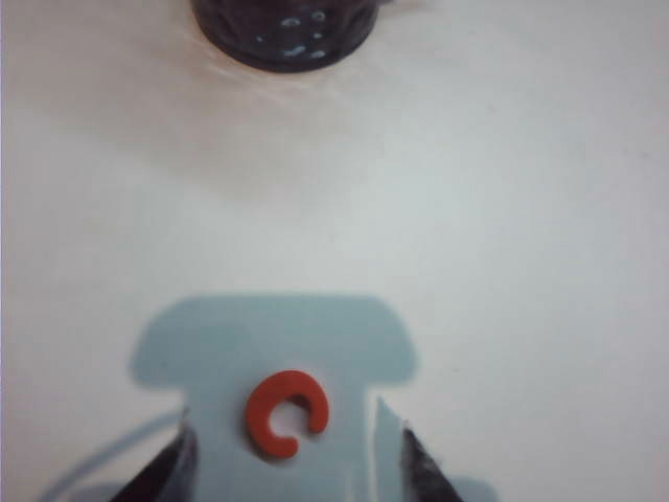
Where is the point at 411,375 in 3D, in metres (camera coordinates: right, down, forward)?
(0.022, 0.039, 0.147)

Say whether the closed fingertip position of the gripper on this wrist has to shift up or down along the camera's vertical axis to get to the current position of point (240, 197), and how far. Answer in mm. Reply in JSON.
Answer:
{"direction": "up", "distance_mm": 55}

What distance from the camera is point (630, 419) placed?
5.82 inches

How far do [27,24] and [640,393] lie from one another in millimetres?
249

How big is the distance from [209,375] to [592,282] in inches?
5.03

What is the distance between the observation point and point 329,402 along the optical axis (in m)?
0.143

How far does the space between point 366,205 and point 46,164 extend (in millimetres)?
108

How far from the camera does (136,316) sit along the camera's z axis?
14.7 cm

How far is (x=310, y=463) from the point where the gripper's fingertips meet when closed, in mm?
48

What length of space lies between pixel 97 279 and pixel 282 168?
0.069 meters

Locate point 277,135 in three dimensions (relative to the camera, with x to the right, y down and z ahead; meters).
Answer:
(-0.022, -0.041, 0.170)

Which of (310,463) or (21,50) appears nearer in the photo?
(310,463)

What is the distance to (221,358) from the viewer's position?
14.5cm

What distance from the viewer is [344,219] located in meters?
0.162

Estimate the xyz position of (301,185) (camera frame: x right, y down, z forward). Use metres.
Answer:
(-0.013, -0.022, 0.164)

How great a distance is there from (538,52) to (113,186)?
167mm

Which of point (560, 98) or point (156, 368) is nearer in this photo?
point (156, 368)

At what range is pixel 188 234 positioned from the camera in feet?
0.511

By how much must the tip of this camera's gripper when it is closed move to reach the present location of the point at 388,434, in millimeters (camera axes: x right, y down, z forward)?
(23, 18, 46)

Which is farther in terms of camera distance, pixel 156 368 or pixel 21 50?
pixel 21 50

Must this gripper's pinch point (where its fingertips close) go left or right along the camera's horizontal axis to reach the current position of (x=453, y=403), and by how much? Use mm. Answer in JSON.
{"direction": "right", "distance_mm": 43}

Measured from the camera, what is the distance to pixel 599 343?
15.4cm

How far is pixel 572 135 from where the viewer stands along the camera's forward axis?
178mm

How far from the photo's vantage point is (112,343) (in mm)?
144

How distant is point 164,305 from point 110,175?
5.0 centimetres
